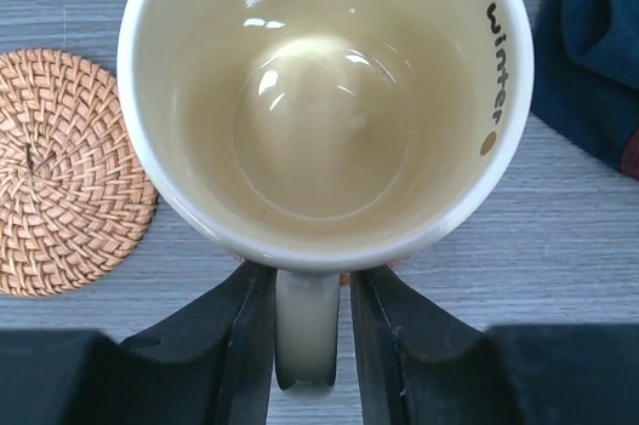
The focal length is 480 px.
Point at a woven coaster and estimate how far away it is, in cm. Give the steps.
Position in the image: (49, 197)
Edge pixels: (47, 50), (47, 294)
Span in the image = 294 - 50 = 244 px
True span ≈ 9.9 cm
Distance = focal length × true span / span in the image = 480 × 9.9 / 244 = 19.5 cm
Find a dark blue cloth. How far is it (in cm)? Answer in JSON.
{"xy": [614, 52], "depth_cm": 15.3}
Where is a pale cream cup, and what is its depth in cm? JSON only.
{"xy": [325, 57], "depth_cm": 14.3}
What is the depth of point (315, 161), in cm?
14.8
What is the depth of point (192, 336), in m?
0.077
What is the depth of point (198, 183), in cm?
10.7
